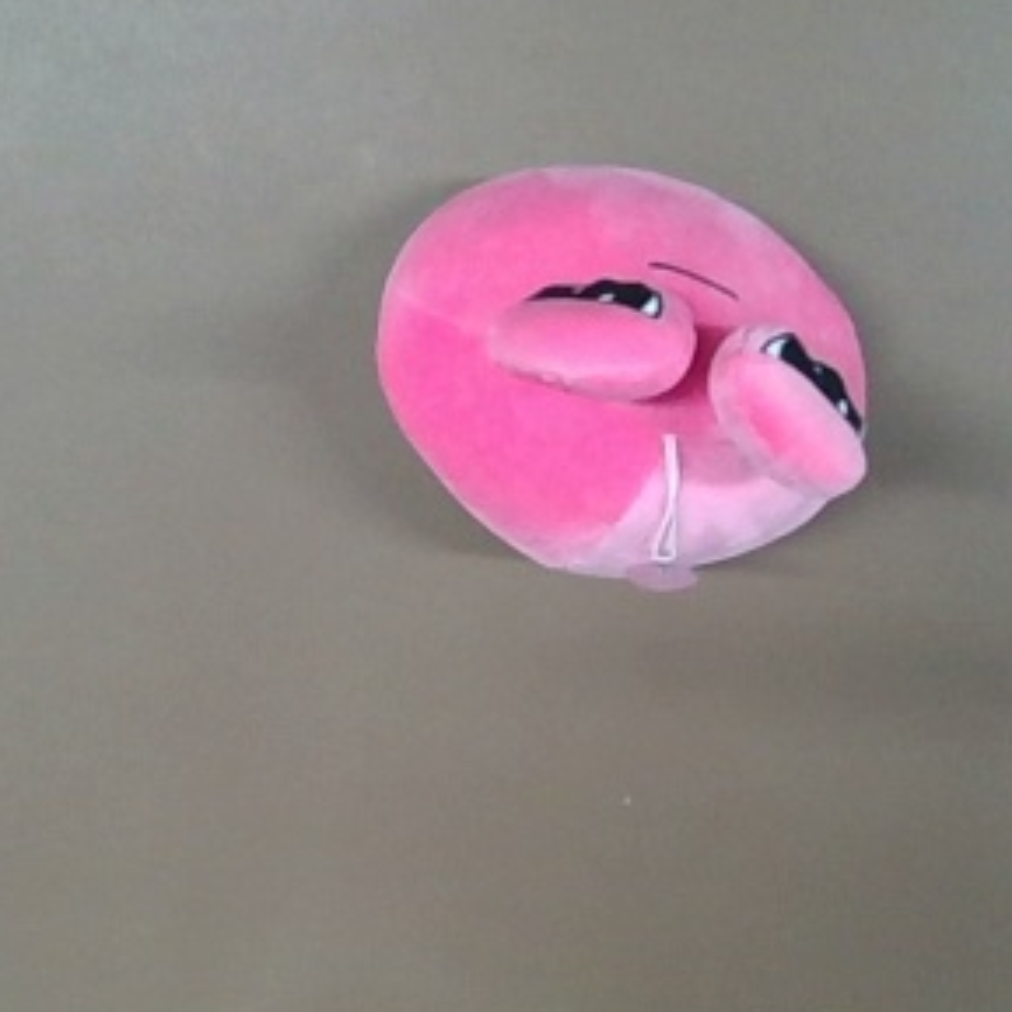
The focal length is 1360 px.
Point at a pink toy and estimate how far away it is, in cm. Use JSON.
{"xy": [618, 365], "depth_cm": 39.5}
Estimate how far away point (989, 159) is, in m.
0.546
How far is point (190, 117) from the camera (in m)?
0.562
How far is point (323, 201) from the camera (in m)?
0.568
